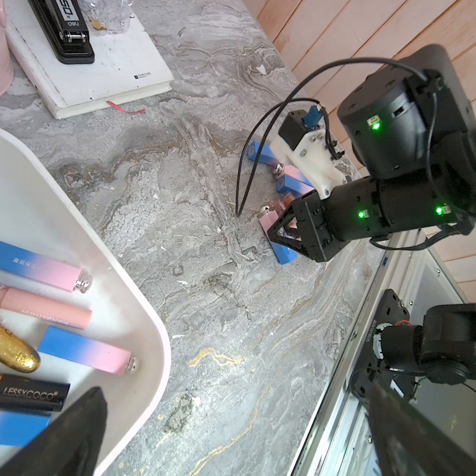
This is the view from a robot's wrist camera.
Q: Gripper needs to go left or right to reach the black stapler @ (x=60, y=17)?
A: Left.
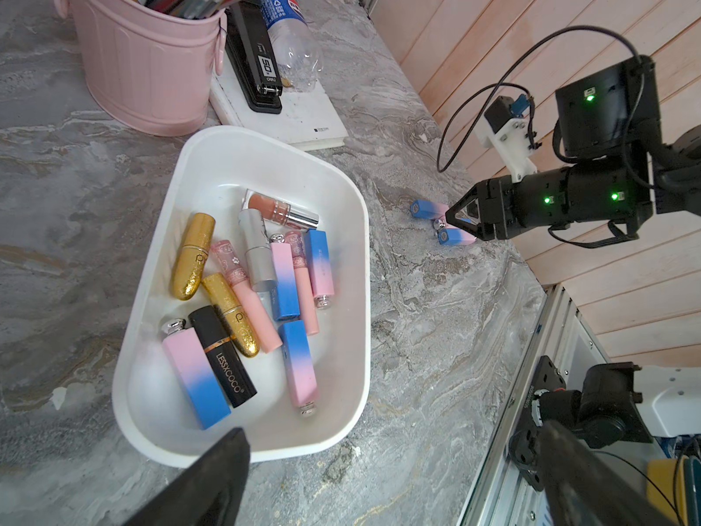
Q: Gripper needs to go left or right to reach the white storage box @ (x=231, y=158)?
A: Left.
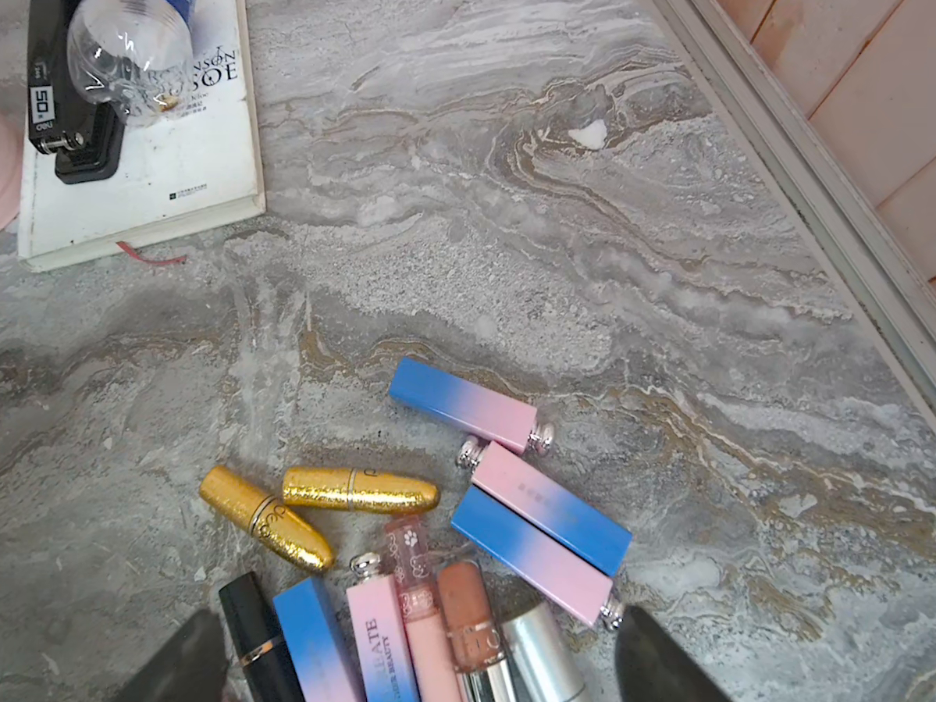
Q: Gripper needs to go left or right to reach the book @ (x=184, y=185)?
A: Left.
